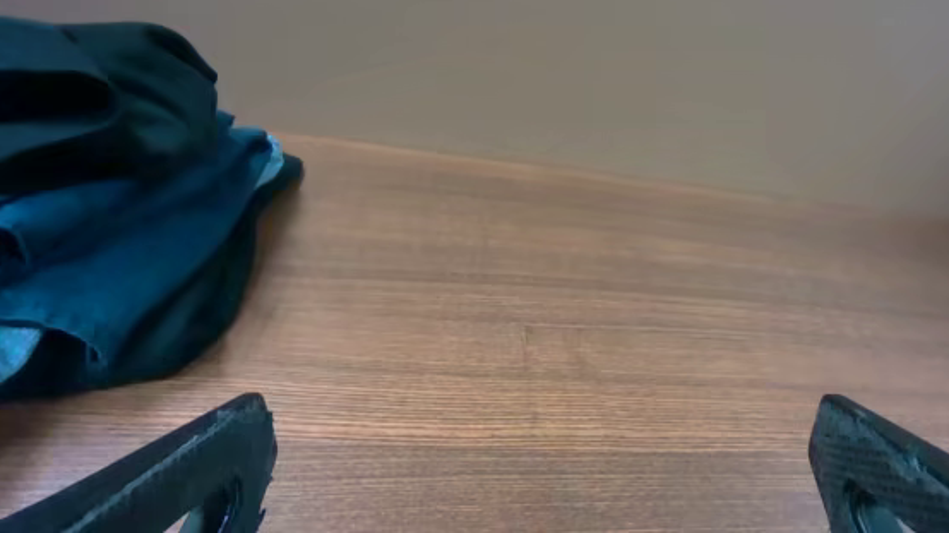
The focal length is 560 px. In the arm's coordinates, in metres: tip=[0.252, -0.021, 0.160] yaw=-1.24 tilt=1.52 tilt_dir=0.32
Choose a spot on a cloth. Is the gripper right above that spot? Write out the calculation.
Cloth: pixel (129, 122)
Spot straight below the gripper: below the picture
Error right in the picture ≈ -0.208 m
Error up in the picture ≈ 0.208 m
Picture right, in the arm's axes = (cos(yaw), sin(yaw)) = (cos(-1.24), sin(-1.24)) = (0.325, -0.946)
Picture up, in the arm's axes = (-sin(yaw), cos(yaw)) = (0.946, 0.325)
Move = error right * picture right + error up * picture up = -0.208 * (0.325, -0.946) + 0.208 * (0.946, 0.325) = (0.129, 0.264) m
New position = tip + move = (0.252, -0.021) + (0.129, 0.264) = (0.381, 0.243) m
Distance to move = sqrt(0.129^2 + 0.264^2) = 0.294 m
Lined up (within 0.02 m)? 0.294 >= 0.02, so no
